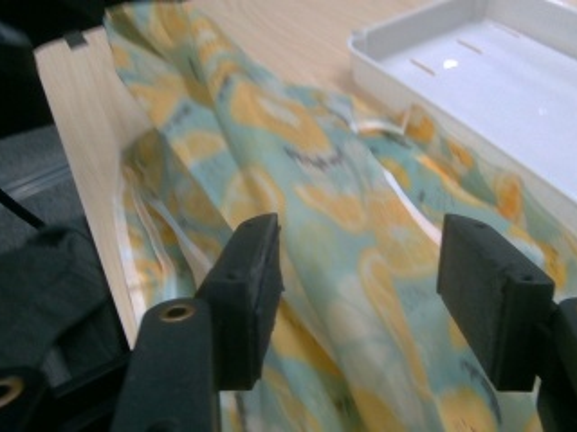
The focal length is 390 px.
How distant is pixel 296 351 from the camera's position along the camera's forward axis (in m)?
0.18

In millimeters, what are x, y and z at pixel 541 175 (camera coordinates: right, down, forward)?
(154, -25, 224)

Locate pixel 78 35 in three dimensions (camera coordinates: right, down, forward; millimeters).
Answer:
(-265, -231, 521)

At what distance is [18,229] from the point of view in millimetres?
1209

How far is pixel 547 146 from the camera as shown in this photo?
287 millimetres

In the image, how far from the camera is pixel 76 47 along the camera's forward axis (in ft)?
1.63

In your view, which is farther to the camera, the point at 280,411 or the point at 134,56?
the point at 134,56

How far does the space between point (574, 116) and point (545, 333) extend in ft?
1.06

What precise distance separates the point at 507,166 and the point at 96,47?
0.48 m

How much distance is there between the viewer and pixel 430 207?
25.7 cm

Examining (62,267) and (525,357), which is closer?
(525,357)

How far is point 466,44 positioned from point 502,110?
11.3cm

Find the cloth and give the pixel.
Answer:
(303, 180)

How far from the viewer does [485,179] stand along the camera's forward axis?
257 mm

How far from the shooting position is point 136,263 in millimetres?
271

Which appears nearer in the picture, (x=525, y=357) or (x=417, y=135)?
(x=525, y=357)

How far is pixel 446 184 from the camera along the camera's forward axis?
26.5 centimetres

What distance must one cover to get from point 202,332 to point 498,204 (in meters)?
0.24
